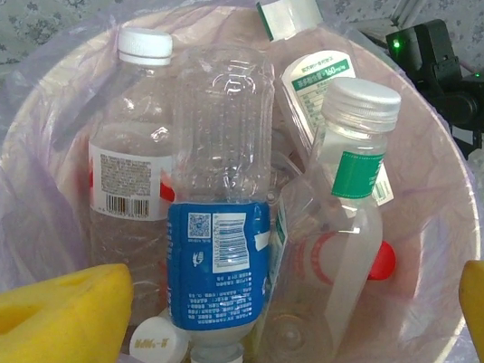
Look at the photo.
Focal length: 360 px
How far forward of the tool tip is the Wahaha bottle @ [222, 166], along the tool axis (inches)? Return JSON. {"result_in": 5.2}
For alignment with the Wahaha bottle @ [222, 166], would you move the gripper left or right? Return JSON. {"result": "left"}
